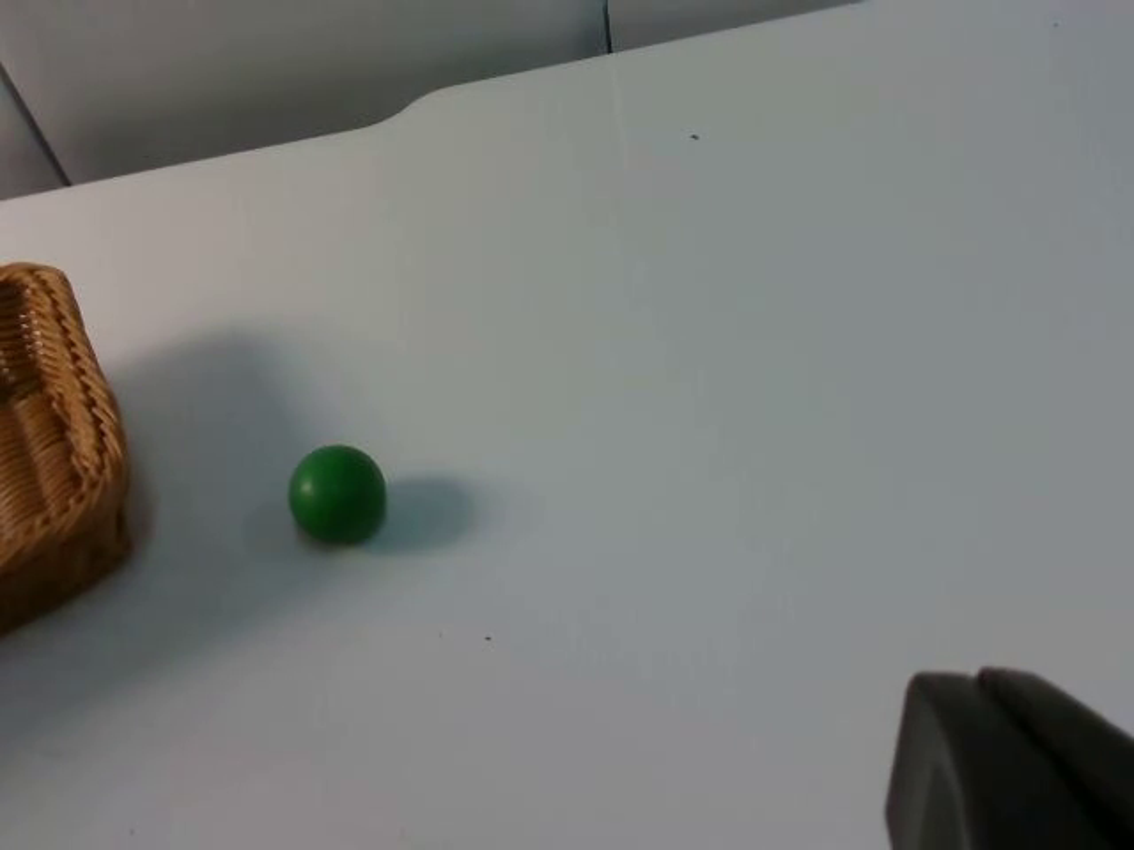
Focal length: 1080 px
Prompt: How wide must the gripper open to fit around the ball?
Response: 0.043m.

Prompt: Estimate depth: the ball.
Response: 0.474m.

